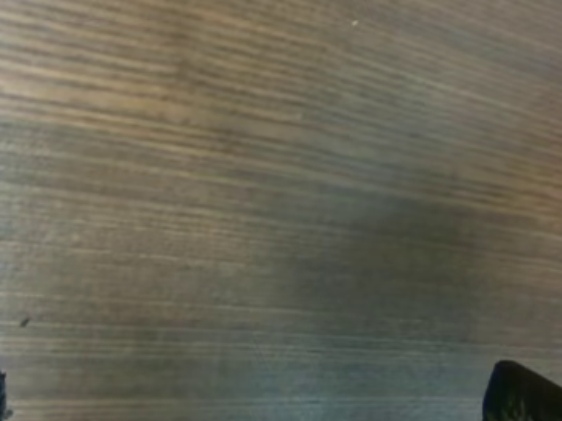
### Which is closest to the camera between the surface at (355, 27) and the surface at (88, 75)?
the surface at (88, 75)

### Which is closest to the camera between the surface at (475, 258) and the surface at (75, 142)?
the surface at (75, 142)

### Which is closest to the camera between the surface at (114, 0) and the surface at (300, 92)?
the surface at (114, 0)

